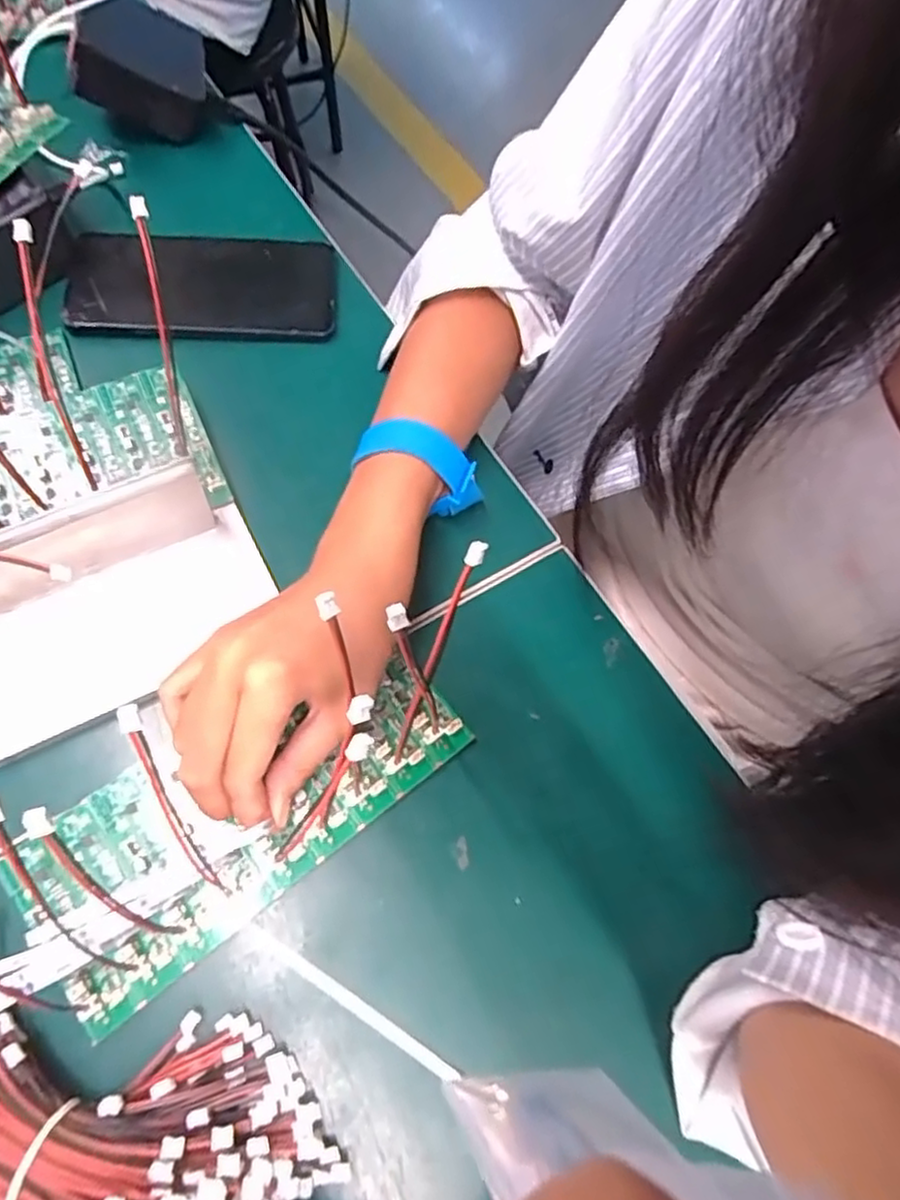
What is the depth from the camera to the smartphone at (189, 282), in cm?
40.2
